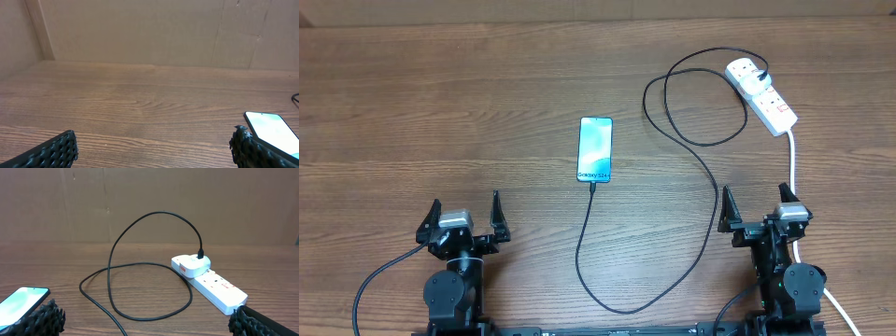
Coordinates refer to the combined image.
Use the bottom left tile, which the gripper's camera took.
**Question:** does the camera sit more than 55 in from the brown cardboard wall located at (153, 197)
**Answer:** No.

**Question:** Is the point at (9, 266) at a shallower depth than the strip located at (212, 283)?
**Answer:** No.

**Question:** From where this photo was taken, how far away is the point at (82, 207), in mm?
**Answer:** 590 mm.

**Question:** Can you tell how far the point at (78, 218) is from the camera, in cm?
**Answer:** 60.8 cm.

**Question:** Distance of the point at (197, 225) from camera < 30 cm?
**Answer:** No.

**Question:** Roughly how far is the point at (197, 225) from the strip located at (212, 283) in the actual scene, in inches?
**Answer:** 10.8 in.

